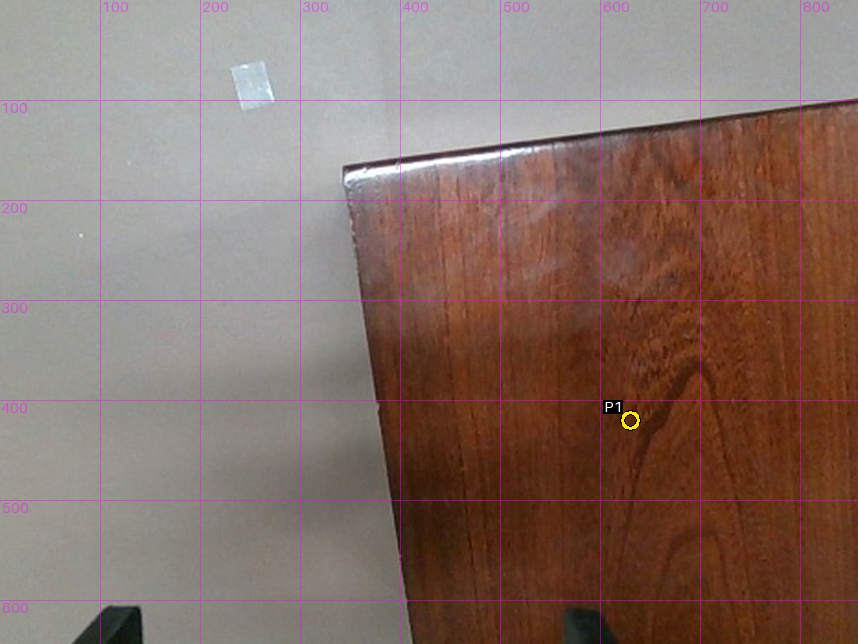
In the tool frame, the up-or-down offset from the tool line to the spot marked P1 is fourteen millimetres up.
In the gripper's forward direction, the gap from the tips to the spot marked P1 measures one hundred eighty-nine millimetres.
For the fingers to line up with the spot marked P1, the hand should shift one hundred twenty-four millimetres to the right.
